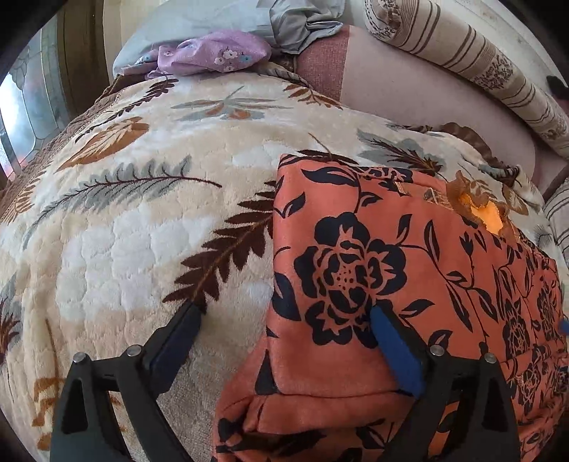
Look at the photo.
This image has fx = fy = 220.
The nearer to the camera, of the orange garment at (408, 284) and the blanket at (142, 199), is the orange garment.
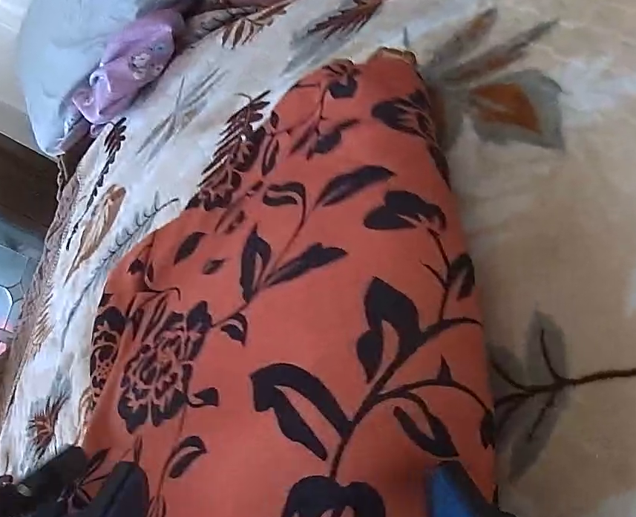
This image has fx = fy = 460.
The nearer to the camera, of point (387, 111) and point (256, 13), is point (387, 111).
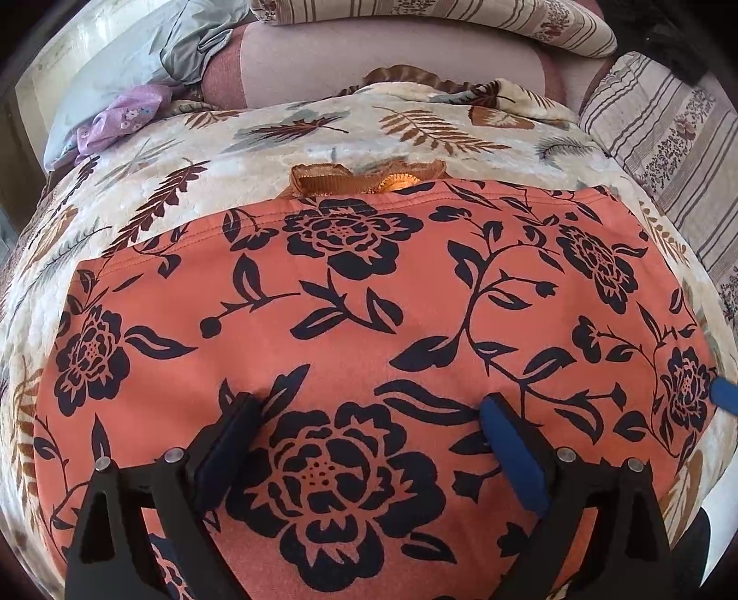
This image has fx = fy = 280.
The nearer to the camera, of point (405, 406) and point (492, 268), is point (405, 406).
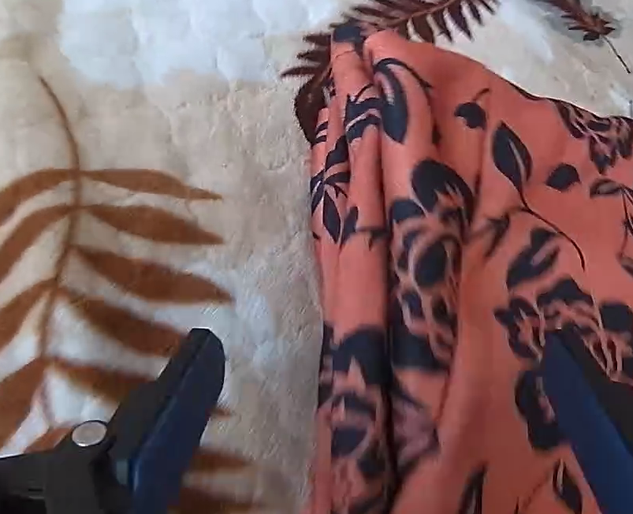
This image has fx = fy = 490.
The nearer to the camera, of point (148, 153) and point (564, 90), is point (148, 153).
